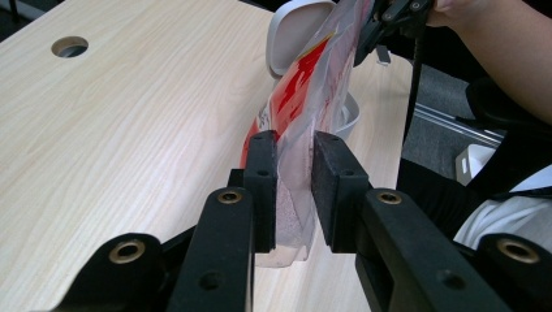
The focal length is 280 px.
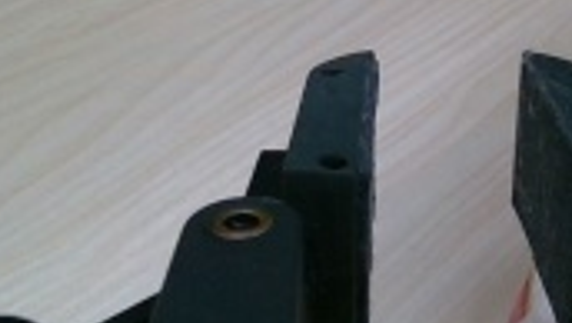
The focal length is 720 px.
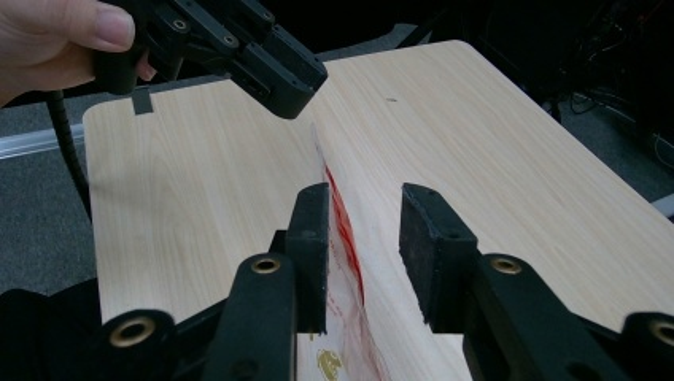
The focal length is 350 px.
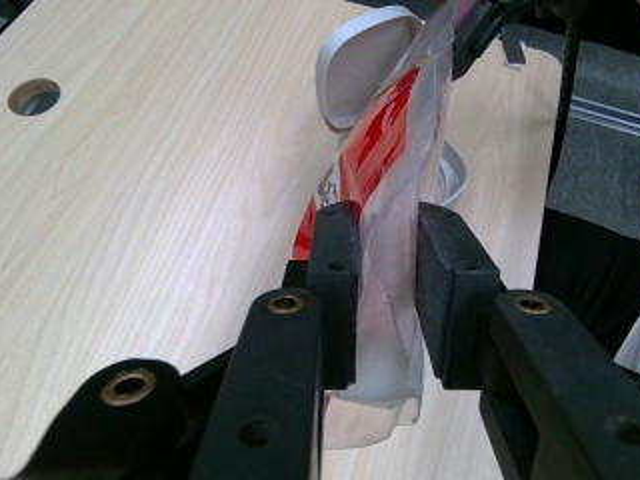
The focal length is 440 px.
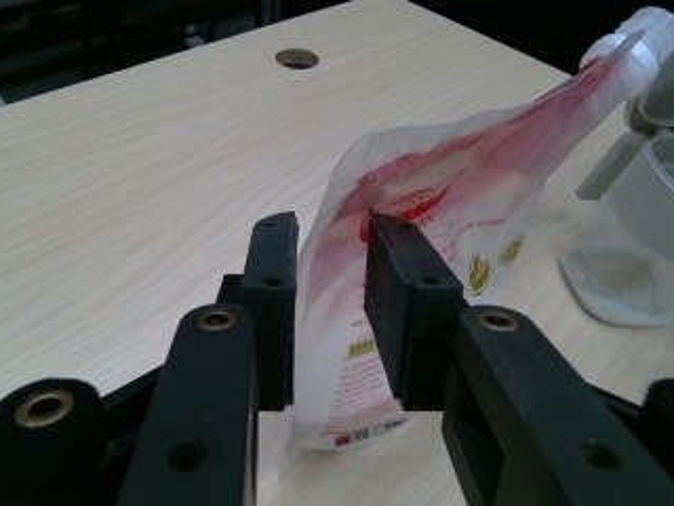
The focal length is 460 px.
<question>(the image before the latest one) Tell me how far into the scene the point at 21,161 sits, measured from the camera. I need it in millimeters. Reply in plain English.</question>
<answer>Looks like 427mm.</answer>
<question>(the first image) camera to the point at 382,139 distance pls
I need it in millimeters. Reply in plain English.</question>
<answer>The point at 382,139 sits about 408mm away.</answer>
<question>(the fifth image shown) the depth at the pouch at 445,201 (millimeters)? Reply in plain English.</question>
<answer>About 125mm from the camera.</answer>
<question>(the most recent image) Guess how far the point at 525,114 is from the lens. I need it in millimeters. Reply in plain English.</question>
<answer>Looks like 120mm.</answer>
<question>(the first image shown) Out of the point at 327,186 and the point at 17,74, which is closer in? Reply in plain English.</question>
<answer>The point at 327,186, by the look of it.</answer>
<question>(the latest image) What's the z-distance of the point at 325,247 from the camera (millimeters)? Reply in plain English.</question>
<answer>Maybe 111mm.</answer>
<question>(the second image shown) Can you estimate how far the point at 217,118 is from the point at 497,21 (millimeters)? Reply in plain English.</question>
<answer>I get 168mm.</answer>
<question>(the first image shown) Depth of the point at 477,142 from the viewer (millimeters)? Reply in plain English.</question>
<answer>1253mm.</answer>
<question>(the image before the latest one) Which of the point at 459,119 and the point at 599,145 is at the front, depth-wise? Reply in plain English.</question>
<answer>The point at 459,119 is in front.</answer>
